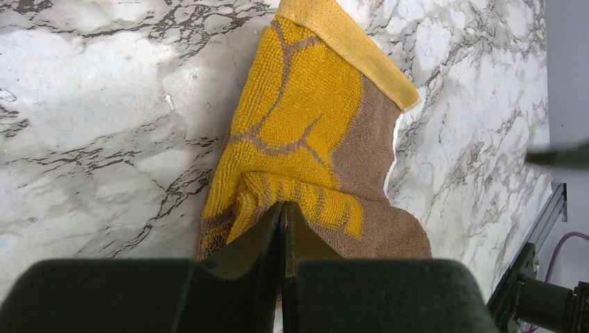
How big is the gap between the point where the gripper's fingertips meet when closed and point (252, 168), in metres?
0.028

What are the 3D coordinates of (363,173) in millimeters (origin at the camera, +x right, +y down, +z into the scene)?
(40, 2, 180)

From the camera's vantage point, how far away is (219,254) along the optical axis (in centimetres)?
8.1

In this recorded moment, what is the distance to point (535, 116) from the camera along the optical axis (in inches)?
19.03

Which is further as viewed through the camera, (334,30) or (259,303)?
(334,30)

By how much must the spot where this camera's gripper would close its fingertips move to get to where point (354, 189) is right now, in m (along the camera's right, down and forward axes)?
(0.040, -0.007, 0.025)

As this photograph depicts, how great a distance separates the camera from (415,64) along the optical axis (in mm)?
251

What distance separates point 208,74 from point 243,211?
6.6 cm

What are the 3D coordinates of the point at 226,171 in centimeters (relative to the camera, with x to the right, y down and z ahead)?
(-3.0, 0.0, 12.9)

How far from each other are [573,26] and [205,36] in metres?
0.637

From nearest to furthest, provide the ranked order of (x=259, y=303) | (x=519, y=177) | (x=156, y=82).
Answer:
1. (x=259, y=303)
2. (x=156, y=82)
3. (x=519, y=177)

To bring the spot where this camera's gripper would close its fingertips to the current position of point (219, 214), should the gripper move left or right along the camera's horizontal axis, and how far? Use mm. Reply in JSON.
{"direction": "left", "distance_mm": 27}

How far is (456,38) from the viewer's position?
0.295 metres

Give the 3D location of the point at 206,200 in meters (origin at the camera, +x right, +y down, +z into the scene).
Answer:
(-0.043, 0.015, 0.143)

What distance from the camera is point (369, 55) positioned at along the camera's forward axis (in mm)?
154

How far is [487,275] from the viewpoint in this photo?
38.4 cm

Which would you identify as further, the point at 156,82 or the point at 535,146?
the point at 535,146

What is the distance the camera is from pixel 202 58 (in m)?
0.138

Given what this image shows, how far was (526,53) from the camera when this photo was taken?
43.6 centimetres

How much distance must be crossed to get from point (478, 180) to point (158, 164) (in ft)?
1.143

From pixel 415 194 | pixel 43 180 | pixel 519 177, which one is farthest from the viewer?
pixel 519 177

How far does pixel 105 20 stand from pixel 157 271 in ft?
0.396

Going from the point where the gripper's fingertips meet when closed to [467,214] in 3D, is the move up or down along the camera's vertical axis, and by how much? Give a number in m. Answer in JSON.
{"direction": "down", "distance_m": 0.032}

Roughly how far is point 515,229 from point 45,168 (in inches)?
21.59

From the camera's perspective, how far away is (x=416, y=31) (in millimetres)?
249

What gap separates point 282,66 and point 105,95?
0.230 ft

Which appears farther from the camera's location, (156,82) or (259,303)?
(156,82)
